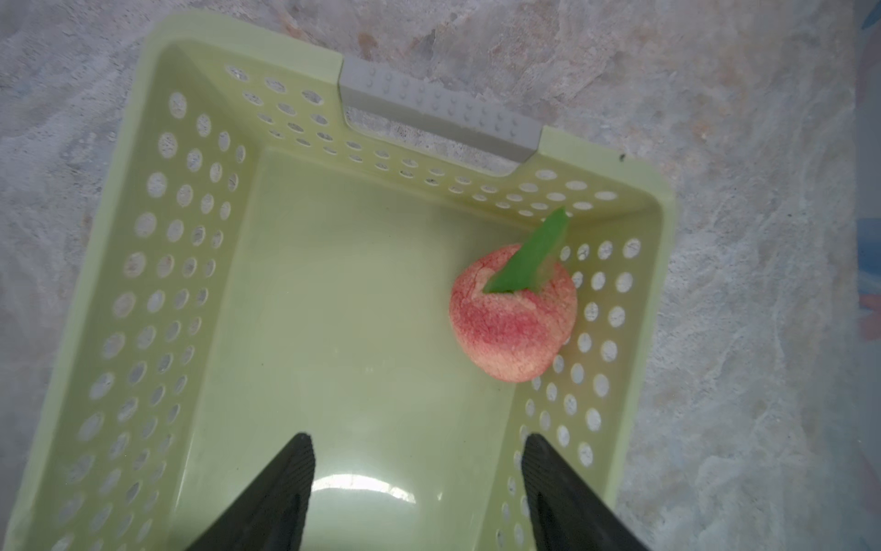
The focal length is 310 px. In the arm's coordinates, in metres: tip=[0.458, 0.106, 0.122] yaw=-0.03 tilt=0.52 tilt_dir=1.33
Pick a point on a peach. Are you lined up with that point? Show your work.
Peach: at (512, 317)
Where the gripper would land: (403, 365)
Error right in the picture ~ 0.049 m
Error up in the picture ~ 0.034 m
Picture right, in the arm's axes = (cos(yaw), sin(yaw)) = (cos(-0.03), sin(-0.03)) = (1.000, -0.030)
Picture up, in the arm's axes = (-sin(yaw), cos(yaw)) = (0.030, 1.000)
Move = error right * picture right + error up * picture up = 0.049 * (1.000, -0.030) + 0.034 * (0.030, 1.000) = (0.050, 0.033) m
New position = tip + move = (0.458, 0.106) + (0.050, 0.033) = (0.508, 0.139) m
Length of the move = sqrt(0.050**2 + 0.033**2) = 0.060 m
Lined up (within 0.02 m)? 0.060 >= 0.02, so no
